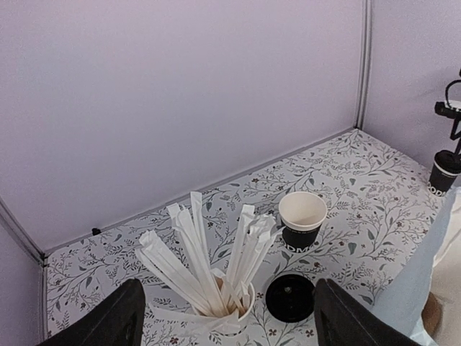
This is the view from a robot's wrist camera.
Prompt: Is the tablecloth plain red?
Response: No, it is a pale cloth with a grey leafy pattern.

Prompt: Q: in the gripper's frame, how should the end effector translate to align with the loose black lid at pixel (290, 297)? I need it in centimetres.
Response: Right 10.8 cm; down 28.1 cm.

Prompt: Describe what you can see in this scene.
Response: A table covered in a leaf-patterned cloth stands against plain pale walls. On it are a bunch of paper-wrapped straws in a white container, a pale cup and a round black item. Part of a pale bag-like object shows at the right, and two dark gripper fingers reach in from the bottom.

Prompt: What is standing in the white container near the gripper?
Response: A bunch of long, white paper-wrapped straws is standing in the container.

